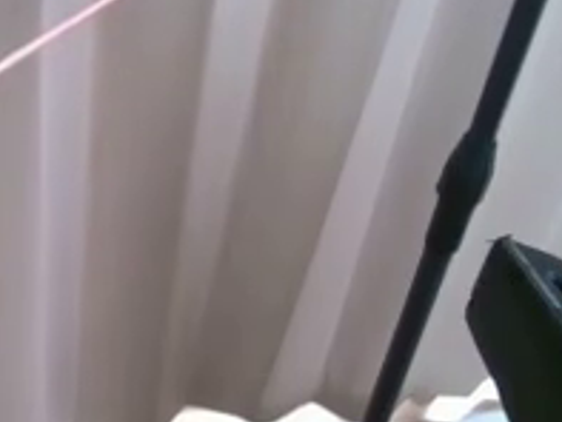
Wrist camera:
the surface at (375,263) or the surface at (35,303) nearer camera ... The surface at (35,303)
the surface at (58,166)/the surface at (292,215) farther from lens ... The surface at (292,215)
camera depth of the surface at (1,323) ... 117.2 cm
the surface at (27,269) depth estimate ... 112.4 cm
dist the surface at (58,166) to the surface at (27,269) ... 14.5 cm
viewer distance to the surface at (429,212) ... 138.7 cm
